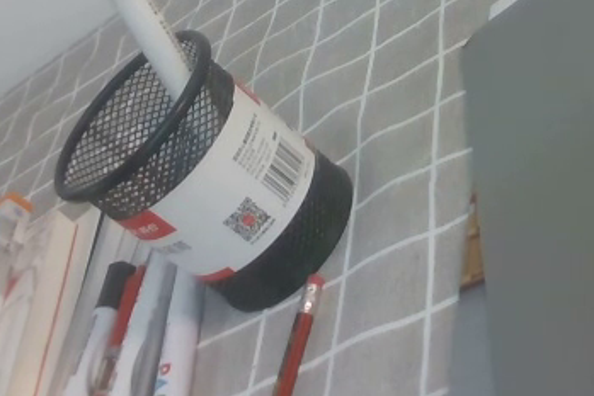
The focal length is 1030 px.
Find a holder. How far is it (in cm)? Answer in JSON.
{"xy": [215, 177], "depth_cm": 39.3}
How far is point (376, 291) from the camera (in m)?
0.406
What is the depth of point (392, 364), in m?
0.376
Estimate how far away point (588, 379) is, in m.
0.305
